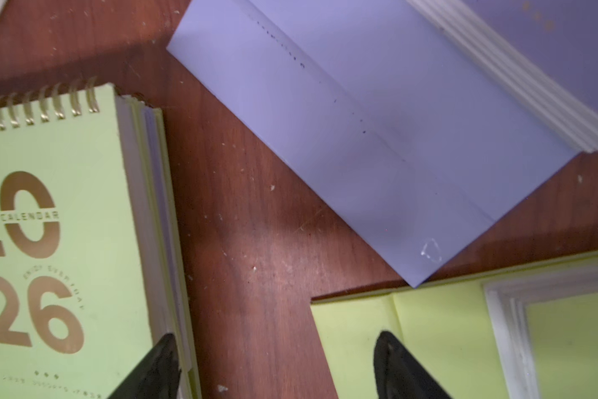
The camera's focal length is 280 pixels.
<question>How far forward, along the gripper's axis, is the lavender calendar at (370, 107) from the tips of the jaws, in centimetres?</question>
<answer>Roughly 5.5 cm</answer>
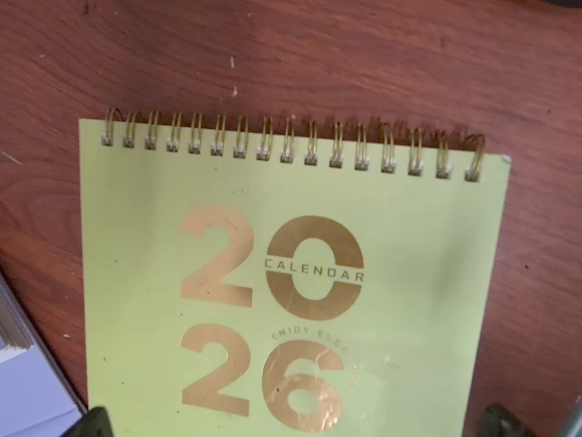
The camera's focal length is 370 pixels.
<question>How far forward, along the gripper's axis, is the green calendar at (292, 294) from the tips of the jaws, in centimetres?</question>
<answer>Roughly 4.8 cm</answer>
